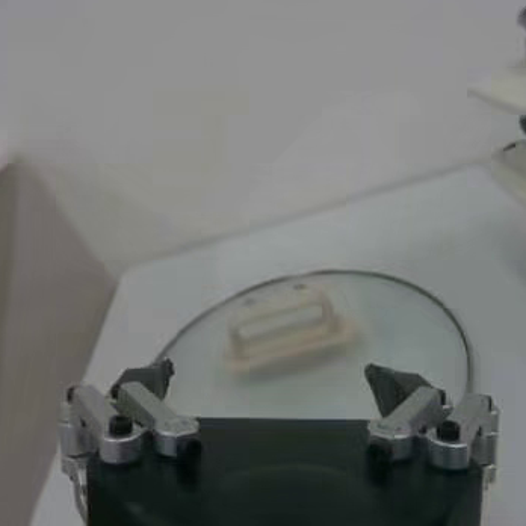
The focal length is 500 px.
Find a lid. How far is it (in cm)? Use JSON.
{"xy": [271, 357], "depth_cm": 39.5}
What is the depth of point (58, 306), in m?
0.731
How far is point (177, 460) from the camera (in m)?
0.144
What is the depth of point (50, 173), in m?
0.637
